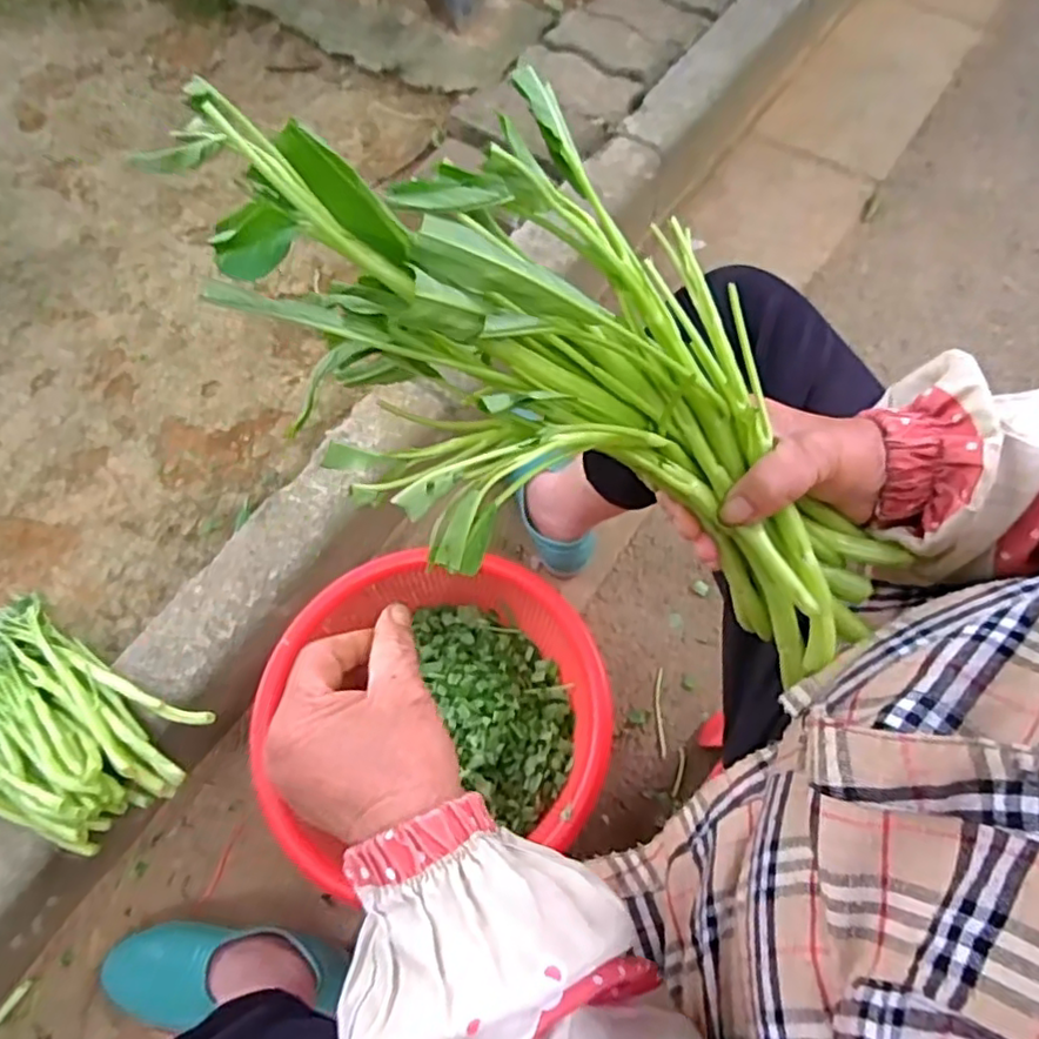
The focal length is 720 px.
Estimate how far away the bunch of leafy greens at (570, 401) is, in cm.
32.6
